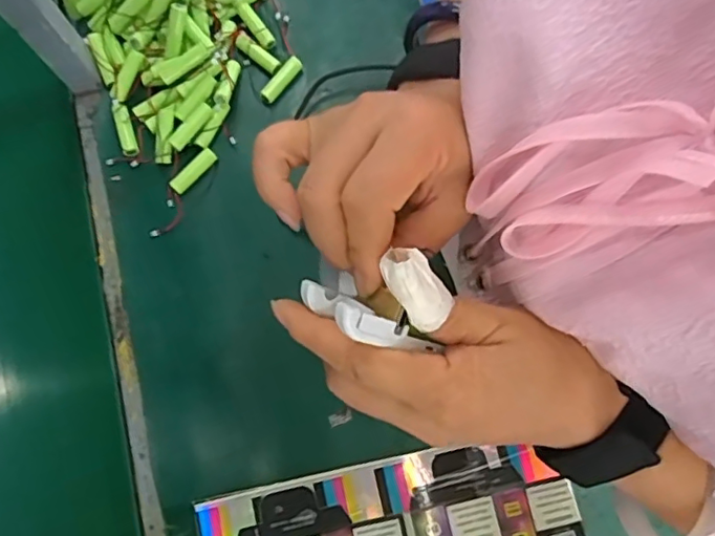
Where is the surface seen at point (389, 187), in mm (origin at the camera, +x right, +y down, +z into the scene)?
(12, -31, 232)

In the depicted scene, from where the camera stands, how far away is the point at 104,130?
0.575m

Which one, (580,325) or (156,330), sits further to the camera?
(156,330)

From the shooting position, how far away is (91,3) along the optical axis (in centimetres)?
57.8

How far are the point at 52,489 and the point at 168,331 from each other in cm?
48.9

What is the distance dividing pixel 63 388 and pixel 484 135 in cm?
88.3

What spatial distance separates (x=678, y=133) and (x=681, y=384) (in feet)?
0.296

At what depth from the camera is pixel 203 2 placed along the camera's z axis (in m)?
0.567

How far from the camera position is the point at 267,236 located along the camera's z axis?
21.76 inches

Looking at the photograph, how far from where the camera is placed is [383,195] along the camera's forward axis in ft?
0.759

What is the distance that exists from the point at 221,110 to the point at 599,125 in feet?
1.385

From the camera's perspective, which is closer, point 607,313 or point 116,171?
point 607,313

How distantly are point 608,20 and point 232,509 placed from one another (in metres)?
0.450

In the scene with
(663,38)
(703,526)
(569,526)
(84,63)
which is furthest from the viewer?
(84,63)

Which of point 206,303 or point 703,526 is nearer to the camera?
point 703,526

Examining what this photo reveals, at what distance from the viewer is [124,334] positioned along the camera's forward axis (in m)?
0.539

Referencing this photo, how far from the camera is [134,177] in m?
0.558

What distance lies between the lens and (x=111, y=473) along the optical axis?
0.920m

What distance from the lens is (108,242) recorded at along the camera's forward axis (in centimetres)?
55.7

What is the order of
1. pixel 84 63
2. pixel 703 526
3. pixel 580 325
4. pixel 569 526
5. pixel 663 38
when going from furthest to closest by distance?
pixel 84 63 → pixel 569 526 → pixel 703 526 → pixel 580 325 → pixel 663 38

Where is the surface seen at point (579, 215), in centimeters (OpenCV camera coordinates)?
(8.2, -1.9, 22.2)

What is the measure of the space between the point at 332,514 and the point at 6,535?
20.76 inches

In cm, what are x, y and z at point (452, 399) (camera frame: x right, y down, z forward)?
(3.6, 5.0, 22.9)
